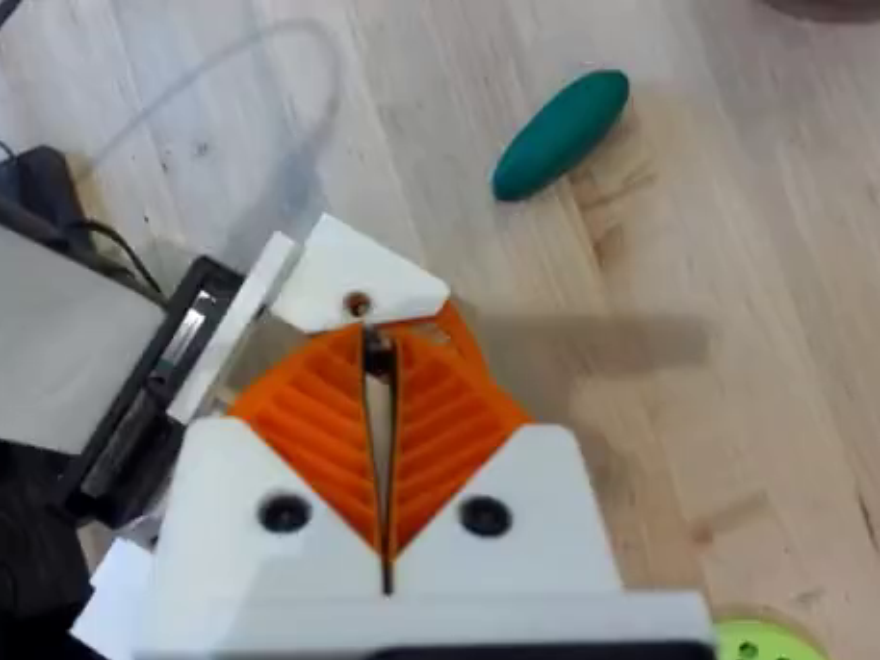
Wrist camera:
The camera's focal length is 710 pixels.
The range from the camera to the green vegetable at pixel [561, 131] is 37.9 cm.
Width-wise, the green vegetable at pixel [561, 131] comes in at 3.5 cm.
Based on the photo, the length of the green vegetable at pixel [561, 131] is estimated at 9.3 cm.
